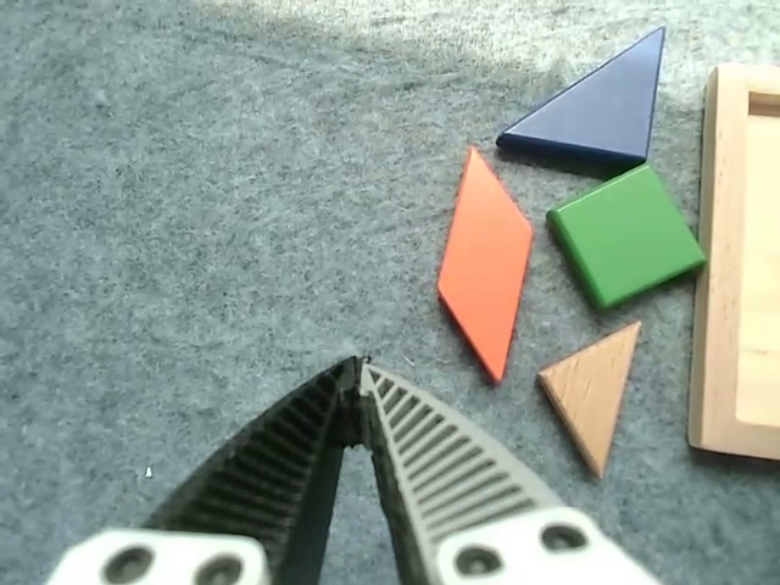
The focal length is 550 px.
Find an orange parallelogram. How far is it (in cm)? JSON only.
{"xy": [485, 260], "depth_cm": 17.1}
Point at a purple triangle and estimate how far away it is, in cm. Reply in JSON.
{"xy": [597, 105], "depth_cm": 17.7}
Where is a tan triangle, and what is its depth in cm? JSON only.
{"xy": [594, 384], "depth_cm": 16.4}
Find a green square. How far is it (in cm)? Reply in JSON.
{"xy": [625, 234], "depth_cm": 17.0}
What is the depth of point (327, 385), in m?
0.121
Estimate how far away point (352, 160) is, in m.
0.190
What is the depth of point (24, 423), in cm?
18.3
